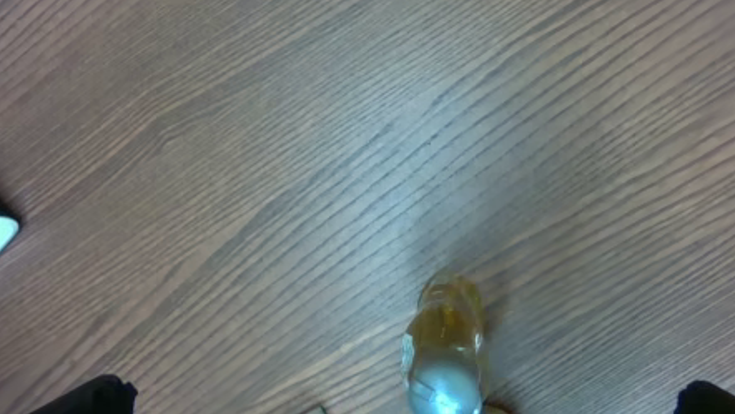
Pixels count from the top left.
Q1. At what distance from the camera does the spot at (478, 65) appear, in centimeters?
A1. about 38.1 centimeters

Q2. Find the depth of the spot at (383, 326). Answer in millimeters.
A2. about 397 millimeters

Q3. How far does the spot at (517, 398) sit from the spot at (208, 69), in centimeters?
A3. about 33.3 centimeters

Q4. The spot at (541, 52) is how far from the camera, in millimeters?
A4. about 373 millimeters

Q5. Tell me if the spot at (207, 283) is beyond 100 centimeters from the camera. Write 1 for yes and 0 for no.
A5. 0

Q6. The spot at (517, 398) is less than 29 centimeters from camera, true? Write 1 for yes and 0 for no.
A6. 0

